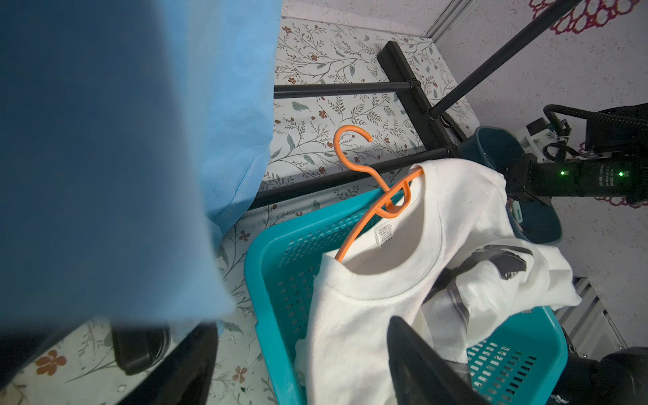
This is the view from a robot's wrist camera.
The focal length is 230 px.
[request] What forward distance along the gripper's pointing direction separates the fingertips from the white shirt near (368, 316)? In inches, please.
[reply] 2.7 in
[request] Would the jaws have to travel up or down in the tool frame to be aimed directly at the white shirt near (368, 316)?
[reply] Down
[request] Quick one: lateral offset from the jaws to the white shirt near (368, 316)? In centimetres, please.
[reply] Right: 5.1 cm
